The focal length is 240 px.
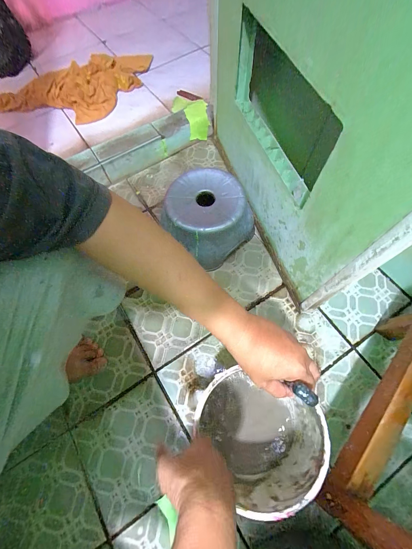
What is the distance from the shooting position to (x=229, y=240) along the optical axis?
0.56 metres

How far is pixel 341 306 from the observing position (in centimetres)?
59.1

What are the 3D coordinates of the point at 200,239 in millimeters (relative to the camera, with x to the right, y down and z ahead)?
(-13, -80, 553)

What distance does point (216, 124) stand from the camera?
79.1cm

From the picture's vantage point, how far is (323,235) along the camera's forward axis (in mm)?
380

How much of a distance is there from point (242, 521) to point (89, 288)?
0.52m

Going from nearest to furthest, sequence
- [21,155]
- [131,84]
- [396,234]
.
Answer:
[21,155] < [396,234] < [131,84]

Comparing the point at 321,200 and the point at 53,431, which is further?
the point at 53,431

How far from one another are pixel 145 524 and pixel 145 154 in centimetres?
93.7

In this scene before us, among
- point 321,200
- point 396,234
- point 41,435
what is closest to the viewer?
point 396,234

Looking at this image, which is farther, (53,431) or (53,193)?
(53,431)

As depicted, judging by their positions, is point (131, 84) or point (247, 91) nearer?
point (247, 91)

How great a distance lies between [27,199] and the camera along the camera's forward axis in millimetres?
213

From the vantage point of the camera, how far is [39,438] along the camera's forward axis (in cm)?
50.4

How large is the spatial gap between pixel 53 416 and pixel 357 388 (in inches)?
25.63

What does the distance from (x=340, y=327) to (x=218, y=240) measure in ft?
1.16

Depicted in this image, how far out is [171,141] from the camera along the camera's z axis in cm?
81.6

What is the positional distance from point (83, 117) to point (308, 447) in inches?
51.61

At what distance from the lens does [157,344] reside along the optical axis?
57.0 cm

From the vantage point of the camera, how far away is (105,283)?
328 mm

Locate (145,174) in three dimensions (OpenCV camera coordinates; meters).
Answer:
(-0.212, -0.349, 0.837)

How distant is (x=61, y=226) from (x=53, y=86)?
1198mm

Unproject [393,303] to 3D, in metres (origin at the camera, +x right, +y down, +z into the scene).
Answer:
(0.459, 0.071, 0.588)
